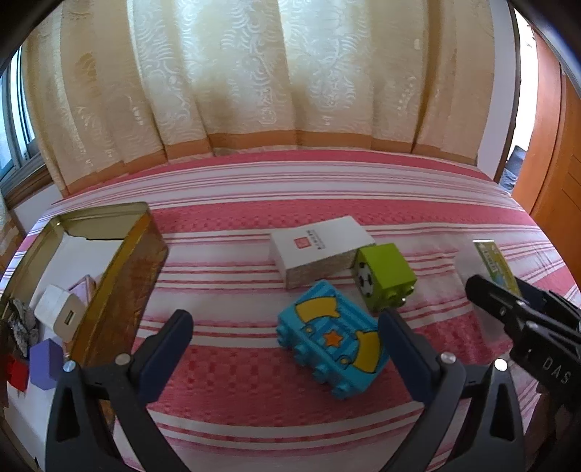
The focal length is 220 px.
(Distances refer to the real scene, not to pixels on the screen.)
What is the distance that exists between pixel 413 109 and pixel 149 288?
1.679 ft

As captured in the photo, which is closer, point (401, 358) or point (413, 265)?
point (401, 358)

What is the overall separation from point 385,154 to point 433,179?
11.1cm

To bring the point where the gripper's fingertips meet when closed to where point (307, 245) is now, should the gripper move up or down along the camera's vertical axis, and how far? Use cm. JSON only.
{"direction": "up", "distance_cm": 3.7}

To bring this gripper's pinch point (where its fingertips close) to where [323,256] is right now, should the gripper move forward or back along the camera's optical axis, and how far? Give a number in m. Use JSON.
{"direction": "forward", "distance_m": 0.026}

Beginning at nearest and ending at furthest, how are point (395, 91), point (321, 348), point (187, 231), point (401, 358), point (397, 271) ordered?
point (401, 358) < point (321, 348) < point (397, 271) < point (187, 231) < point (395, 91)

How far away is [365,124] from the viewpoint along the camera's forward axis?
13.85 inches

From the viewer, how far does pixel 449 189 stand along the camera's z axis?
0.970 ft

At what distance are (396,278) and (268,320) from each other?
0.302ft

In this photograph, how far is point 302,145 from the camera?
387 millimetres

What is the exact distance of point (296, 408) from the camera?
104 mm

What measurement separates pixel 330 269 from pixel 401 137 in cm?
38.2

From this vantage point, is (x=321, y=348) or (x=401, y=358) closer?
(x=401, y=358)

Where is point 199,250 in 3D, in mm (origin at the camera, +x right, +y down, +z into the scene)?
(-80, 2, 198)

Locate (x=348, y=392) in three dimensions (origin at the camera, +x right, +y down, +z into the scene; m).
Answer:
(0.033, 0.073, 0.091)

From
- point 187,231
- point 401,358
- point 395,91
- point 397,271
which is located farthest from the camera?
point 395,91

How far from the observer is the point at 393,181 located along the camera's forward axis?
0.974 feet

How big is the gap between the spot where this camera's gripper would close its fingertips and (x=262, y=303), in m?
0.032

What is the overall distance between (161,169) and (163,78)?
171 millimetres

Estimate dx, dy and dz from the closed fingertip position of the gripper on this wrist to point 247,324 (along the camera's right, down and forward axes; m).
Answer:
(-0.025, 0.018, 0.015)

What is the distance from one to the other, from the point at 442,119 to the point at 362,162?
24.9 cm

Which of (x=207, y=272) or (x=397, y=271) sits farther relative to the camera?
(x=207, y=272)

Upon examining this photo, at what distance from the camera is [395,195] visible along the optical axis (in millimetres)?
267

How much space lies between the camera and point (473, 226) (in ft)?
0.736

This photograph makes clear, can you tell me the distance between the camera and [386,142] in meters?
0.384

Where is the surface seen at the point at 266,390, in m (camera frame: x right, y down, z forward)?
(-0.011, 0.085, 0.113)

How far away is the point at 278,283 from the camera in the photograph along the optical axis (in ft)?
0.562
